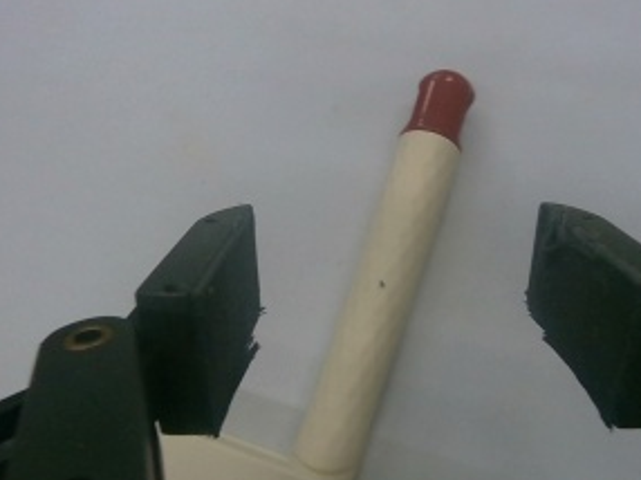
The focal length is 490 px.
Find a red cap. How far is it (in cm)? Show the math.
Location: (438, 102)
Edges: (417, 98), (465, 114)
Size in the image = sqrt((465 - 417)^2 + (114 - 98)^2) = 51 px
Actual size ≈ 2.0 cm
Distance from the camera = focal length * actual size / size in the image = 490 * 2.0 / 51 = 19.2 cm
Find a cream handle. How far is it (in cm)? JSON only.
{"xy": [391, 279], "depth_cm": 16.7}
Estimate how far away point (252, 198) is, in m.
0.195
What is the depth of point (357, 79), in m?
0.214
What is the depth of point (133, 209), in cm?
19.7
